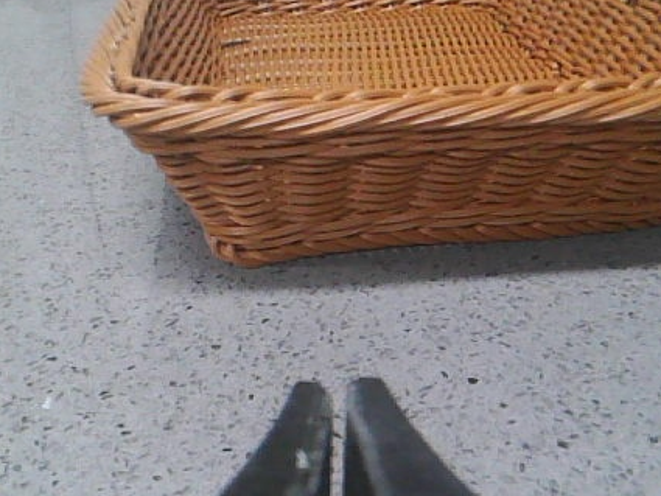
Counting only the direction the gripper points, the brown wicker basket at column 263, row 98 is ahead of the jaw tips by 11.2 centimetres.
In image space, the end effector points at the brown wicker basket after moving up.
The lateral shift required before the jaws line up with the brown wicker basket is 1.7 centimetres to the left.
